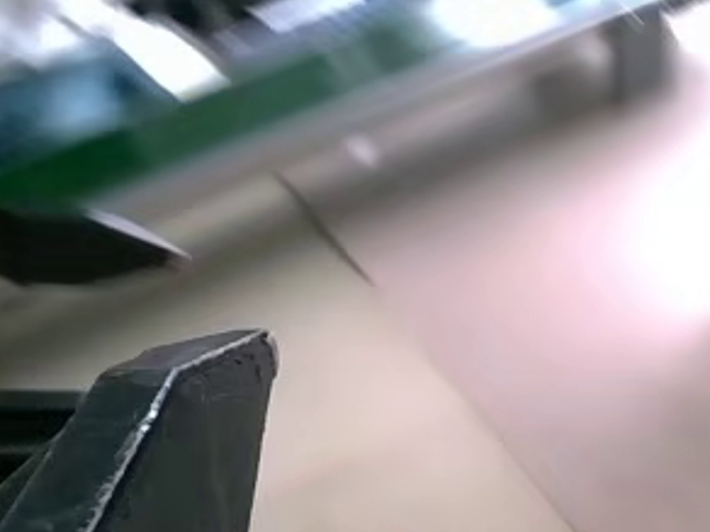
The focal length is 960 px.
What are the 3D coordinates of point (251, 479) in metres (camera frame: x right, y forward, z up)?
(-0.010, 0.099, -0.022)

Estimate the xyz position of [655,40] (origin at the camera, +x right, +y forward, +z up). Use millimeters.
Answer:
(165, 519, 124)

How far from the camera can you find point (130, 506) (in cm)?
6.7

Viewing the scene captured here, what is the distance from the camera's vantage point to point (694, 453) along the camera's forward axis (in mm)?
348

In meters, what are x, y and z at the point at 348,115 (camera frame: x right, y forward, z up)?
(-0.002, 0.498, 0.076)

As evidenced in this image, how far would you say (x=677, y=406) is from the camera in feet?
1.205

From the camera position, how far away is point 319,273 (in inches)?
19.20

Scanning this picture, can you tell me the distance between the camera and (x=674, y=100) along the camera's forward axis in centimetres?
54.3

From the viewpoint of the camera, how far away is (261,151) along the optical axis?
1.634ft

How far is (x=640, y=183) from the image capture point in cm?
48.8

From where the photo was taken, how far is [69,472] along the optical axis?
0.070m

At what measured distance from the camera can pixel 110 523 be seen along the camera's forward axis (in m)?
0.064
